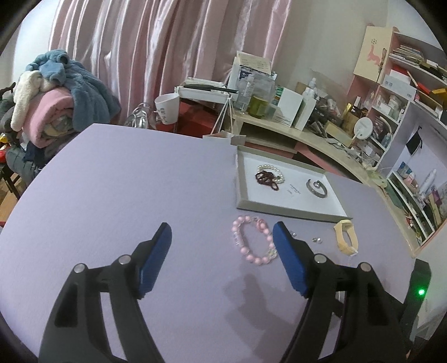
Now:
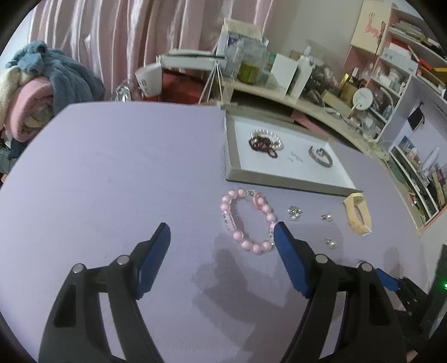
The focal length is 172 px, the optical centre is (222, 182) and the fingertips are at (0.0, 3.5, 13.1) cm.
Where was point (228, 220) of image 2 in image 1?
[237, 239]
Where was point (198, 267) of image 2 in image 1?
[206, 278]
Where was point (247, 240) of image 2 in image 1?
[251, 254]
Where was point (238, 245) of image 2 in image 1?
[244, 258]
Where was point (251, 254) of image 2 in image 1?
[253, 266]
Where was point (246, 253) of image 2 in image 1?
[250, 264]
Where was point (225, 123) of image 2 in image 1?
[236, 159]
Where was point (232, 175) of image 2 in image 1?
[241, 204]
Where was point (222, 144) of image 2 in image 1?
[233, 177]
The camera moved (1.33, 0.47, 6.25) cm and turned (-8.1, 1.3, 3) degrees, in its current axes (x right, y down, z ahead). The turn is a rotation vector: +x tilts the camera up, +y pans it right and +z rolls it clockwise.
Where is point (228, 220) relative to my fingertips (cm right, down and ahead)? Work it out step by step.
In image 1: (237, 239)
Lens distortion: small
Without the rotation = (237, 239) rotated by (8.1, -1.3, -3) degrees = (235, 212)
Disparity in y = 212 − 220 = -8 px, too small to triangulate
Estimated depth ≈ 18.7 cm
Right of the camera = (x − centre x) × depth ÷ focal length = (228 − 222) × 18.7 ÷ 172 = 0.7 cm
Down from the camera = (y − centre y) × depth ÷ focal length = (220 − 182) × 18.7 ÷ 172 = 4.1 cm
From the fingertips = (right, down, depth) − fingertips = (0.7, 4.1, 18.7) − (0.0, 3.5, 13.1) = (0.7, 0.6, 5.6) cm
Between the fingers? no
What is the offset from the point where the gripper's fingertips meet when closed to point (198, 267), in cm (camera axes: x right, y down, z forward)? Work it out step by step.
In image 1: (206, 278)
Lens distortion: too large to triangulate
Estimated depth ≈ 15.6 cm
Right of the camera ≈ -2.4 cm
Down from the camera ≈ 8.5 cm
From the fingertips = (right, down, depth) − fingertips = (-2.4, 8.5, 15.6) − (0.0, 3.5, 13.1) = (-2.4, 5.0, 2.5) cm
Between the fingers? no
